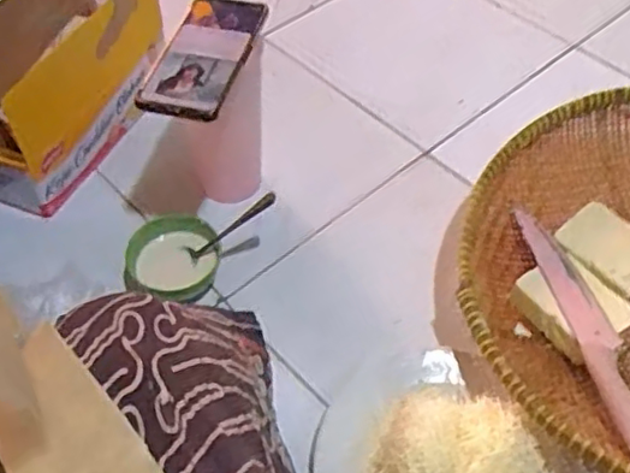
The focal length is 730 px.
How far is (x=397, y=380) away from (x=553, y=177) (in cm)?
29.9

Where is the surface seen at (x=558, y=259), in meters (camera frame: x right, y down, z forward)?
(0.244, 0.022, 0.733)

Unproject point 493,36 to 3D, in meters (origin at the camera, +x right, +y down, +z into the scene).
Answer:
(0.253, -0.284, 1.020)

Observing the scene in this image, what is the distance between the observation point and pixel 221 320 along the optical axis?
1.963ft

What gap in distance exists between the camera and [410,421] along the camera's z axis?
0.605m

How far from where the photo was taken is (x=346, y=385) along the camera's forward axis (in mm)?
679

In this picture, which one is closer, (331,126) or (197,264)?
(197,264)

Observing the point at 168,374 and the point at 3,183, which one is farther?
the point at 3,183

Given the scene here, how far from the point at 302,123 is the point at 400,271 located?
0.225 meters

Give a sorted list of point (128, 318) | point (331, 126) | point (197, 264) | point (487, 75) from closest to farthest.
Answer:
point (128, 318), point (197, 264), point (331, 126), point (487, 75)

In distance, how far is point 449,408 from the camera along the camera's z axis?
616 mm

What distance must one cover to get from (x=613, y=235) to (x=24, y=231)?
613 millimetres

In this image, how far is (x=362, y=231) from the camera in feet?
2.616

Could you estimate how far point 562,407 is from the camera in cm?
64.6

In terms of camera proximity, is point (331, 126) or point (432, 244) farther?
point (331, 126)

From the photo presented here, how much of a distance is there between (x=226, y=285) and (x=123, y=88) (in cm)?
26.9

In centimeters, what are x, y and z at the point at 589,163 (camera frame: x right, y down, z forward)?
(30.5, -8.2, 80.7)

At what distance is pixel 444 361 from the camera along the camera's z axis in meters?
0.678

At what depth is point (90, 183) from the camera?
818 millimetres

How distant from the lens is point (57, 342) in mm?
510

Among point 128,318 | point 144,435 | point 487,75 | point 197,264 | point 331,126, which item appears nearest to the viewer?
point 144,435

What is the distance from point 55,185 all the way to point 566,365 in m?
0.558

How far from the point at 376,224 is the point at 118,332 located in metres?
0.366
